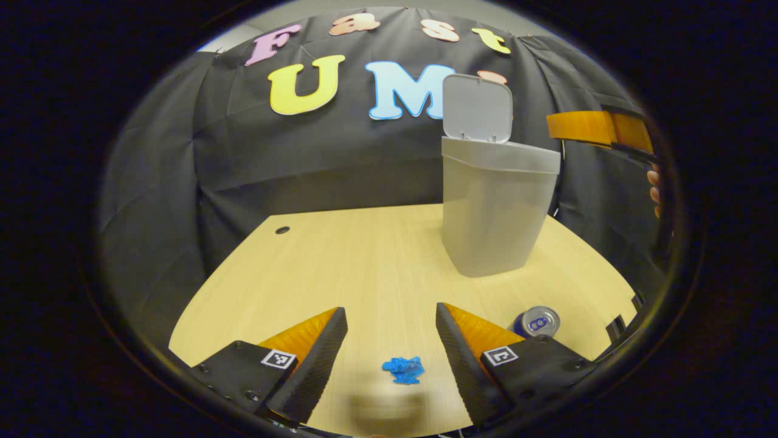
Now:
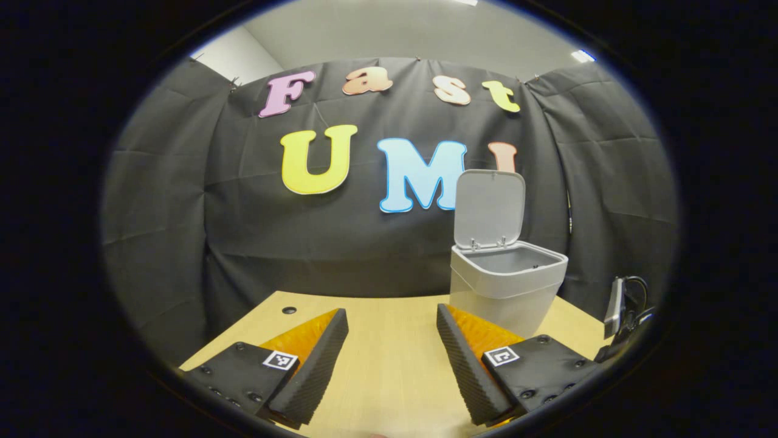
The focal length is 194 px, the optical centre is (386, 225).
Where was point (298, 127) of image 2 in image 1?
[285, 64]
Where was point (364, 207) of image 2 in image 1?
[353, 118]
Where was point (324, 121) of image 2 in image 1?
[312, 56]
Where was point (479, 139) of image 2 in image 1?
[468, 67]
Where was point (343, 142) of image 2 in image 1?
[331, 68]
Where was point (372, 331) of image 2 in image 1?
[366, 234]
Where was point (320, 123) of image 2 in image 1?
[307, 58]
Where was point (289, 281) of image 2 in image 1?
[280, 201]
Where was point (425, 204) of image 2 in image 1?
[415, 112]
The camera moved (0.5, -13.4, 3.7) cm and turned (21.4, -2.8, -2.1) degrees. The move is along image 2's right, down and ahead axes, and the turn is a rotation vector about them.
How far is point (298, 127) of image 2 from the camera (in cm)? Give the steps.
Match in image 1: (285, 64)
Lens distortion: too large to triangulate
Depth: about 79.2 cm
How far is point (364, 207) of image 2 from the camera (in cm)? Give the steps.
Match in image 1: (353, 118)
Lens distortion: too large to triangulate
Depth: about 82.4 cm
